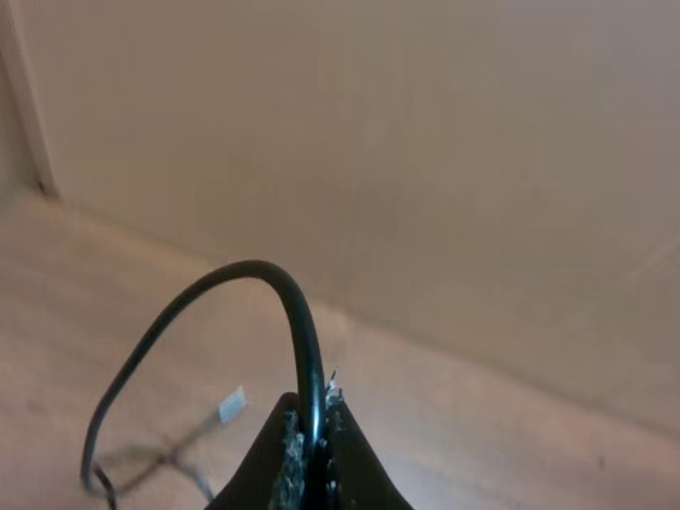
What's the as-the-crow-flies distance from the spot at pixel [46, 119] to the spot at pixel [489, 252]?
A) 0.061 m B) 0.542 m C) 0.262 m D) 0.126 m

B

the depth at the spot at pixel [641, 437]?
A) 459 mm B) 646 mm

B

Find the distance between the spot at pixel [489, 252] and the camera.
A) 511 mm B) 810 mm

A

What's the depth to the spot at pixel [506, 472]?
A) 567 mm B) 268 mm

A

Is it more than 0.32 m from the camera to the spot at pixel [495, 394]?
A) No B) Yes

B

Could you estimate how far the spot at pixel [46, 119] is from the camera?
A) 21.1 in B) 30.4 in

A

